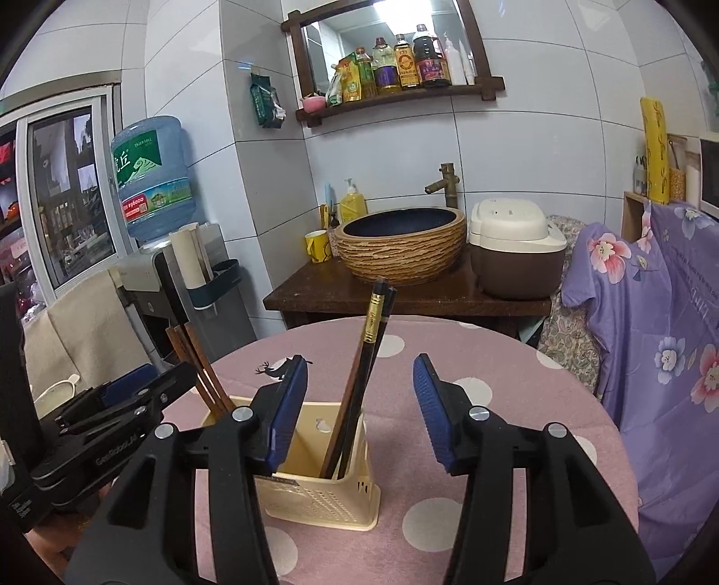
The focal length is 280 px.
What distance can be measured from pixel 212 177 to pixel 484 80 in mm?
946

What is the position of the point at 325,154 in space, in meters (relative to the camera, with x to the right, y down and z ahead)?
(-0.138, -0.543, 1.008)

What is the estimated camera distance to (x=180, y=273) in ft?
2.221

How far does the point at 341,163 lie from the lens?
39.61 inches

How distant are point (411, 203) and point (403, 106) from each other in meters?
0.374

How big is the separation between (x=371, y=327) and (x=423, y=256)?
49.4 cm

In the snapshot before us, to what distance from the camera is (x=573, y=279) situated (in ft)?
1.596

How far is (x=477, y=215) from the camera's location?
1.827ft

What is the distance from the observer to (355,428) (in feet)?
0.633

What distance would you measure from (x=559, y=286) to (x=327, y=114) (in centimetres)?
94.0

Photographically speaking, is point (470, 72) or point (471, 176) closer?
point (470, 72)

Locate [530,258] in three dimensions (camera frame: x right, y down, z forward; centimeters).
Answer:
(33.8, -6.5, 47.5)

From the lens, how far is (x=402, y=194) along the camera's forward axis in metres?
0.991

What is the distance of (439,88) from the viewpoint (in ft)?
2.233

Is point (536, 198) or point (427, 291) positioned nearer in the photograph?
point (427, 291)

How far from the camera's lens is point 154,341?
2.708ft

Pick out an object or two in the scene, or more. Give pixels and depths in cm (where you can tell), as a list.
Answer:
- black chopsticks (359, 382): 19.0 cm
- round counter (494, 404)

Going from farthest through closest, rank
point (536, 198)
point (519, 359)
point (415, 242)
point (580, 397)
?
point (536, 198) → point (415, 242) → point (519, 359) → point (580, 397)
